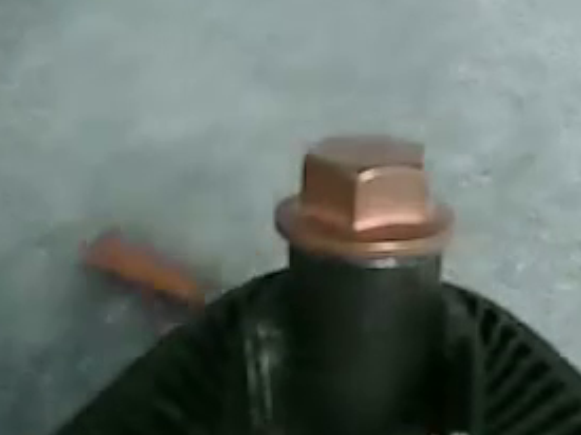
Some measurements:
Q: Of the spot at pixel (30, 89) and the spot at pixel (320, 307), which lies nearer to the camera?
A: spot at pixel (320, 307)
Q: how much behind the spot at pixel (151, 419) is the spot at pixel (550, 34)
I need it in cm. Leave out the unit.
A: 27.7
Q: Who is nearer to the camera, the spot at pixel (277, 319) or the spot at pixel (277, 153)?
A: spot at pixel (277, 319)
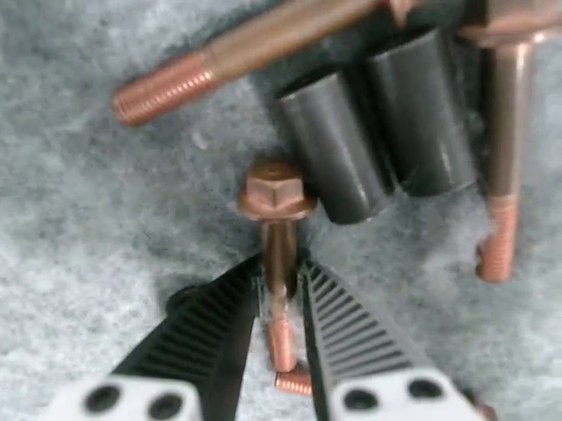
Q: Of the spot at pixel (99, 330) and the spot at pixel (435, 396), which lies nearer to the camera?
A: spot at pixel (435, 396)
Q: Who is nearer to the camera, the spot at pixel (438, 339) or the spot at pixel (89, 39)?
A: spot at pixel (89, 39)
